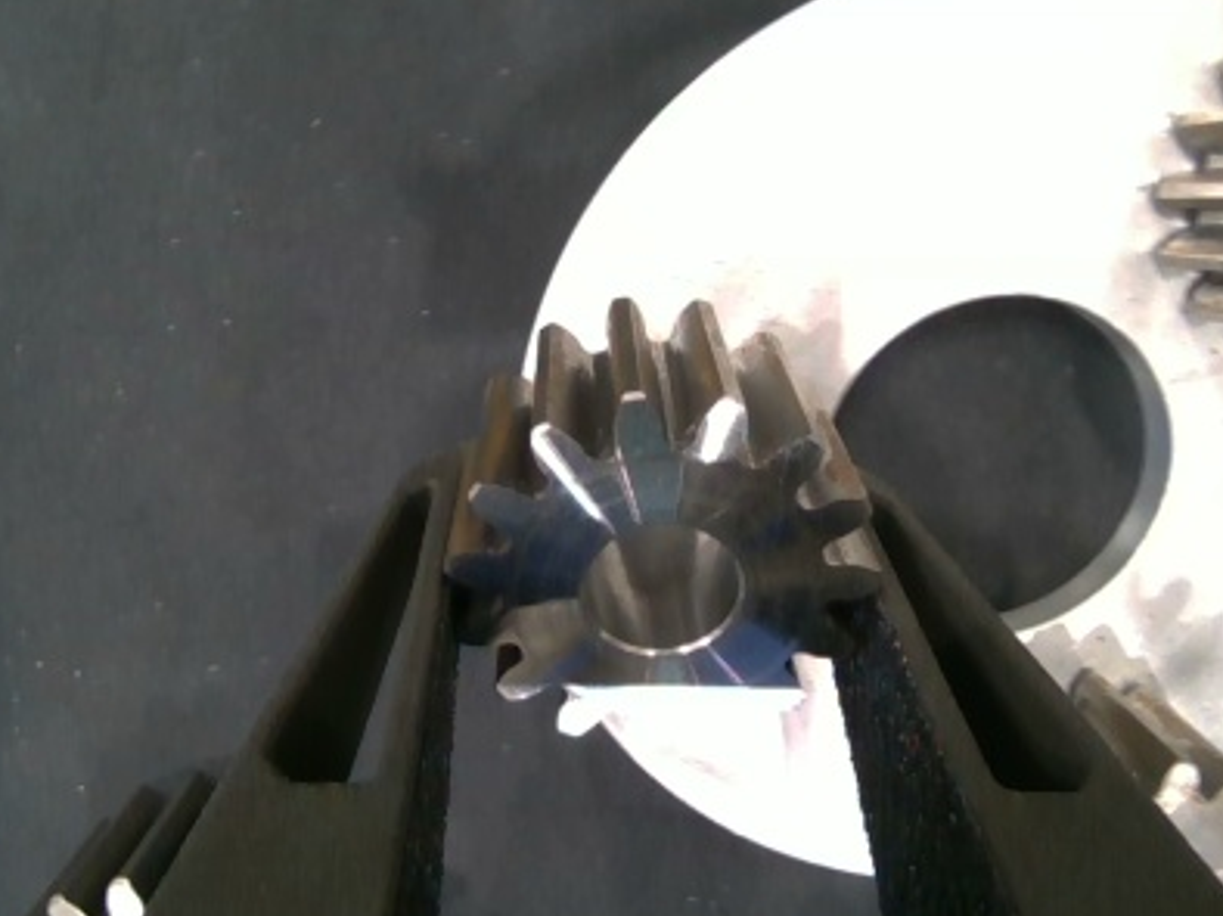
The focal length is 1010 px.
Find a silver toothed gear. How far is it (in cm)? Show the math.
Position in the image: (662, 572)
Edge pixels: (464, 504), (860, 486)
Apparent size = √((860 − 464)² + (504 − 486)²) = 396 px
Real size ≈ 3.9 cm
Depth = focal length × real size ÷ apparent size = 1010 × 3.9 ÷ 396 = 9.9 cm
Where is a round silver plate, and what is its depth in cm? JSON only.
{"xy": [898, 169], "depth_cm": 13.5}
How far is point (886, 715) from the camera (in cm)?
9.5
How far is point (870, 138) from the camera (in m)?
0.13
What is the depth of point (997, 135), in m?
0.13
